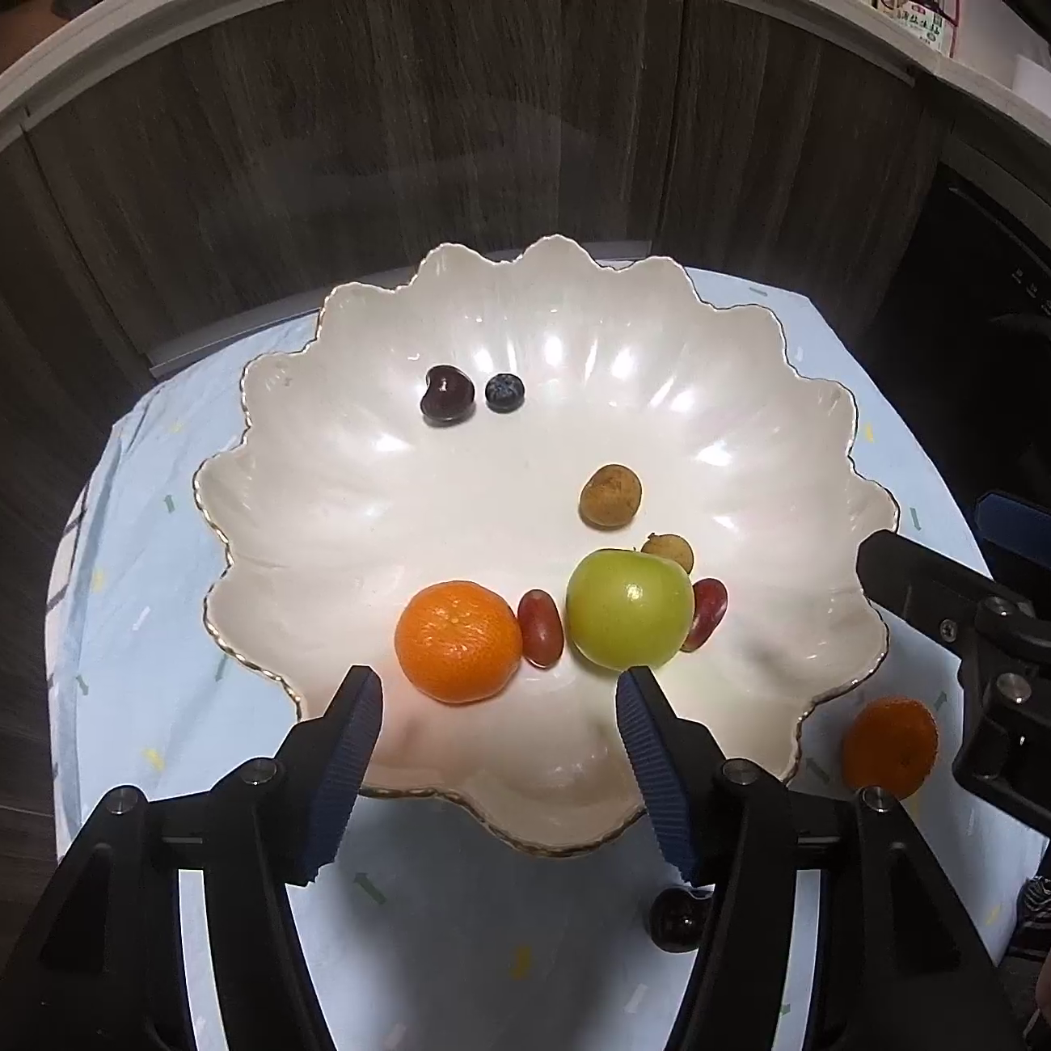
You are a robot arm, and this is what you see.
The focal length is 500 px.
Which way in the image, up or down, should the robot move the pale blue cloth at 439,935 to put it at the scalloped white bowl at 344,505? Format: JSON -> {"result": "up"}
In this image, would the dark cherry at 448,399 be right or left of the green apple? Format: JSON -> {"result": "left"}
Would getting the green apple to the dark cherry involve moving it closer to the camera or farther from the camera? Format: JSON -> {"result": "farther"}
